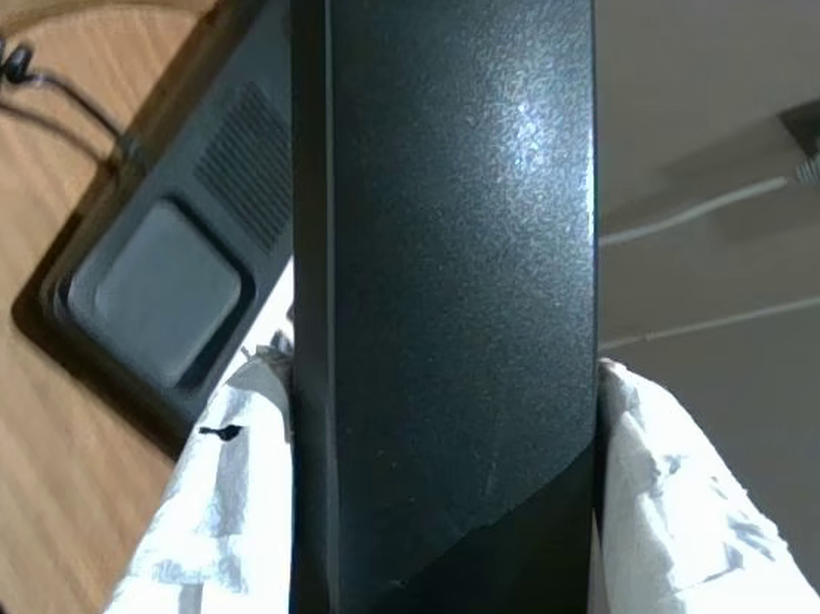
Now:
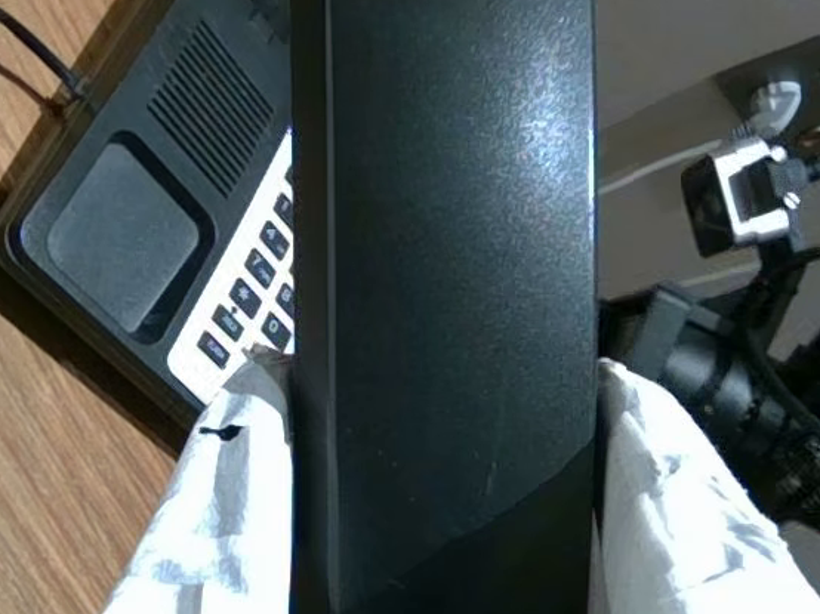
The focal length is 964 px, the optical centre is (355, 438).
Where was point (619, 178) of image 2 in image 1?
[677, 214]
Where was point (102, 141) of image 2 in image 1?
[151, 199]
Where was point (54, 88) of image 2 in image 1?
[109, 149]
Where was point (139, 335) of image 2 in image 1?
[180, 385]
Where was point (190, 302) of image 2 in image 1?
[229, 352]
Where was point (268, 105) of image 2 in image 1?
hidden
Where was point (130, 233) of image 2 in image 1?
[175, 287]
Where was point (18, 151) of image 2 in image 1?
[73, 209]
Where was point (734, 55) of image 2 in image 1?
[799, 93]
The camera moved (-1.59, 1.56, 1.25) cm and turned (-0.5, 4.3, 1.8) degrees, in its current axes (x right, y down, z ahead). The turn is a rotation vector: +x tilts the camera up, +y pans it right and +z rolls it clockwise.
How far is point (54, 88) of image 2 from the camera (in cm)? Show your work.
Same point in image 1: (109, 149)
Lens distortion: small
Without the rotation = (109, 149) rotated by (0.5, -4.3, -1.8) degrees = (20, 142)
Shift in y = 142 − 88 = 54 px
Pixels from centre = 142 − 438 = -296 px
Depth = (focal length × move down − pixels from centre × move ahead) ÷ shift = (964 × 1.56 − (-296) × 1.25) ÷ 54 = (1503.84 − (-370)) ÷ 54 = 1873.84 ÷ 54 = 34.7 cm
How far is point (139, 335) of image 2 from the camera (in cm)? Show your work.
Same point in image 1: (180, 385)
Lens distortion: small
Without the rotation = (180, 385) rotated by (0.5, -4.3, -1.8) degrees = (102, 382)
Shift in y = 382 − 335 = 47 px
Pixels from centre = 382 − 438 = -56 px
Depth = (focal length × move down − pixels from centre × move ahead) ÷ shift = (964 × 1.56 − (-56) × 1.25) ÷ 47 = (1503.84 − (-70)) ÷ 47 = 1573.84 ÷ 47 = 33.5 cm
